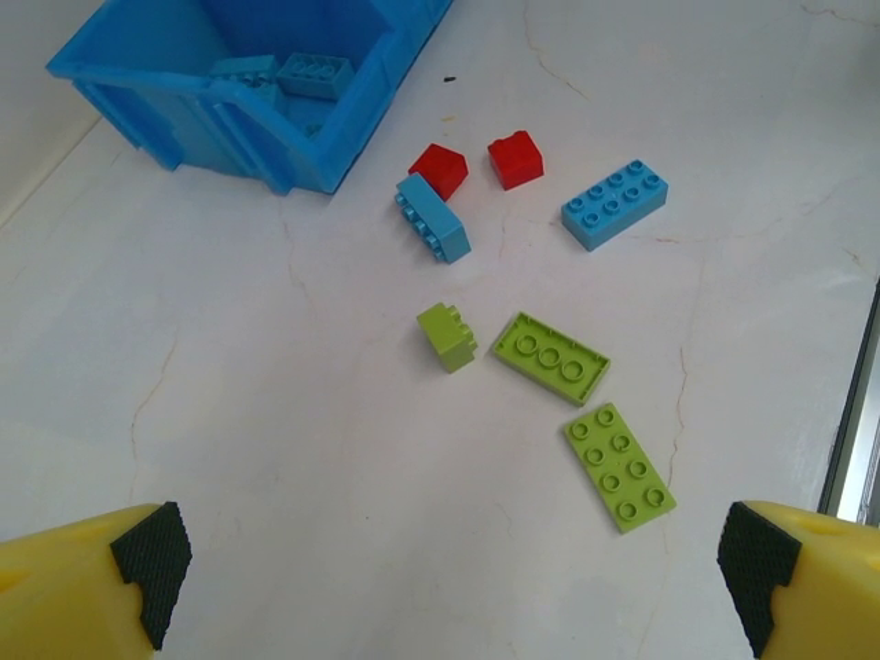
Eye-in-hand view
Pulling a blind down over this picture from the top, which disappears first: the light blue lego located at (634, 191) or the lime green lego located at (627, 481)?
the light blue lego

After flipping this image so left swaps with right, is the lime green lego located at (627, 481) on the left or right?
left

